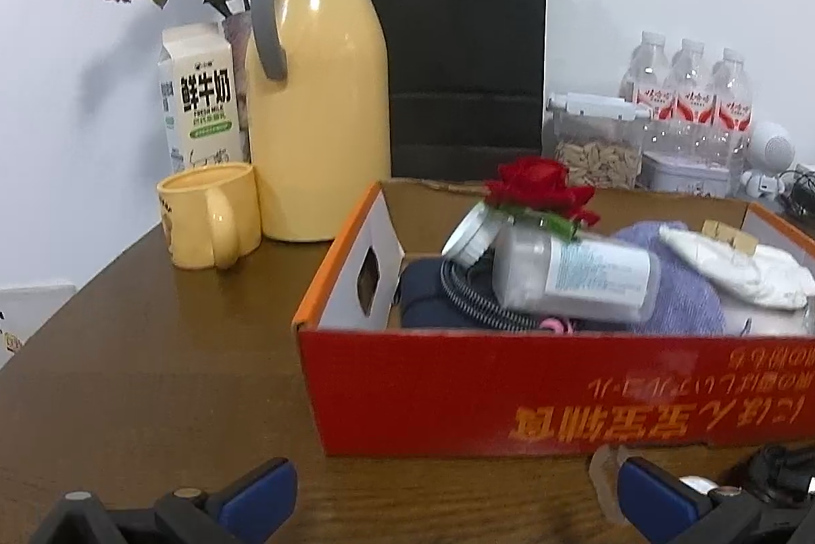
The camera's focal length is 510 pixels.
Between the white bag at (739,271) and the red cardboard box at (597,386), the nearer to the camera turns out to be the red cardboard box.
Measured along its longest side, the white bottle at (570,278) is about 9 cm.
The straight-line distance between the yellow thermos at (317,88) and the white bag at (739,271) is 35 cm.
